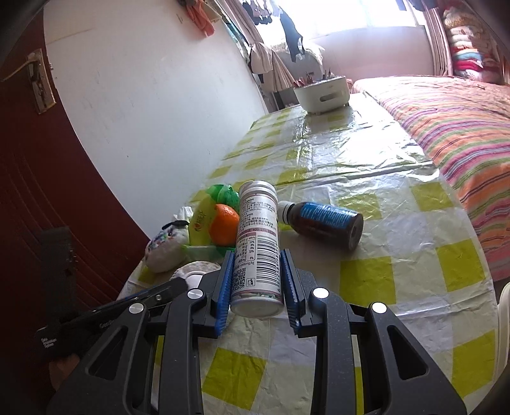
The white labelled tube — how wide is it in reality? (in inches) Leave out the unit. 1.1
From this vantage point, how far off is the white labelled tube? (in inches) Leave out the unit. 4.5
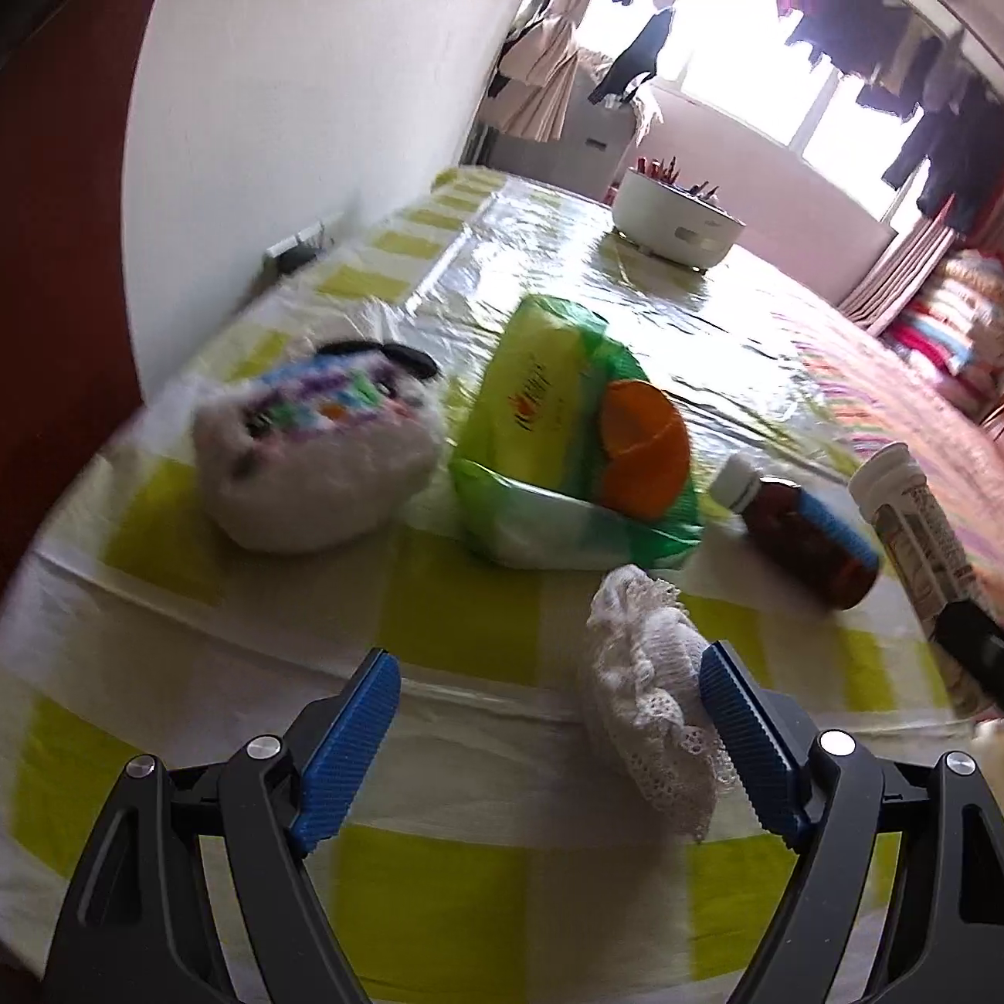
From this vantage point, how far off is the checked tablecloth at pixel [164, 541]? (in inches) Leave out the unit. 5.1
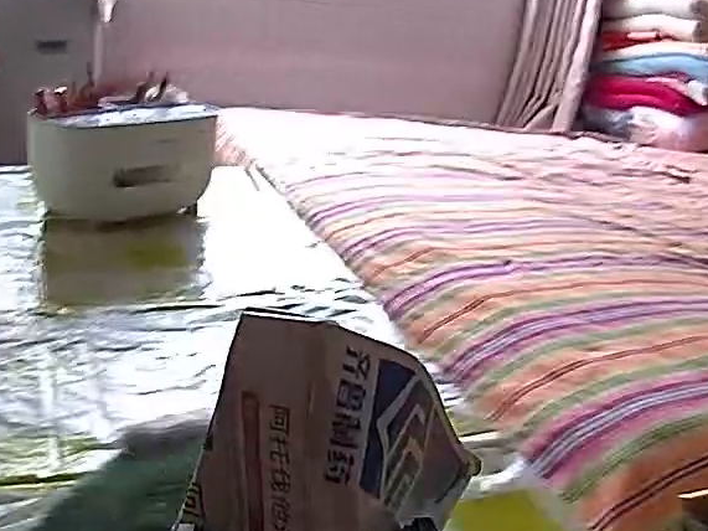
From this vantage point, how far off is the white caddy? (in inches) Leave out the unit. 29.5
